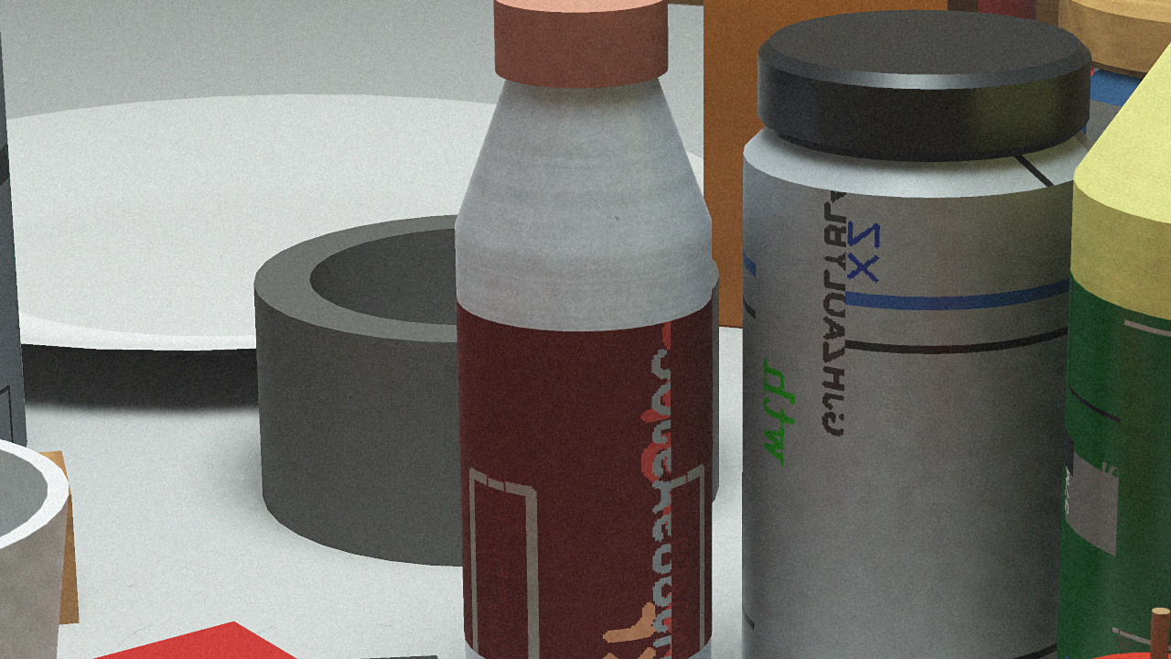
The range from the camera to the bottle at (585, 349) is 55.7 centimeters.
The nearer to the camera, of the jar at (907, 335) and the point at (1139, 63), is the jar at (907, 335).
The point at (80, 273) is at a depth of 86.5 centimeters.
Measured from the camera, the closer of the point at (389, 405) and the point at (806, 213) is the point at (806, 213).
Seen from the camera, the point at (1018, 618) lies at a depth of 57.5 centimeters.
